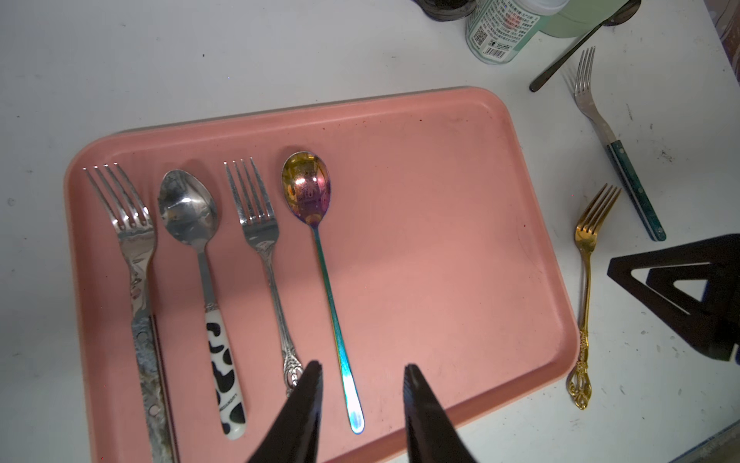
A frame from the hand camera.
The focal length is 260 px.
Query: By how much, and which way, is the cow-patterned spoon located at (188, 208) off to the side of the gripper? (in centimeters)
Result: Left: 13.0 centimeters.
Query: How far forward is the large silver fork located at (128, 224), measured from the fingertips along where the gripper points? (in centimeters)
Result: Approx. 11.1 centimeters.
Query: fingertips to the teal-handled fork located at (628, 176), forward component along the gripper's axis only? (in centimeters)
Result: Approx. 22.1 centimeters.
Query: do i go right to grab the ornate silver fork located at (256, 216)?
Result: Nope.
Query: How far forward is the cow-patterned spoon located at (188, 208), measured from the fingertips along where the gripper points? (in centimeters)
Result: Approx. 11.4 centimeters.
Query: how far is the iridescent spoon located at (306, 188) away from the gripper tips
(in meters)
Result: Approx. 0.142 meters.
